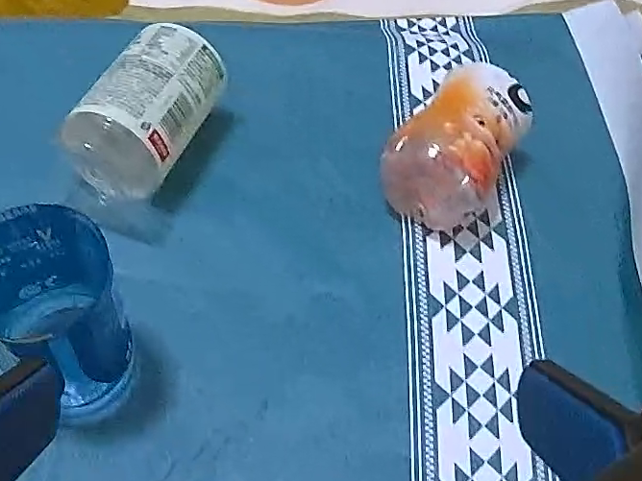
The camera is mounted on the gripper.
> One person says the white bottle at pixel (140, 115) is left of the blue cup in the camera view; another says right. Which word did the mistaken person use: left or right?
Left.
> After mirroring the image horizontally, which of the two has the larger x coordinate, the white bottle at pixel (140, 115) or the blue cup?
The blue cup.
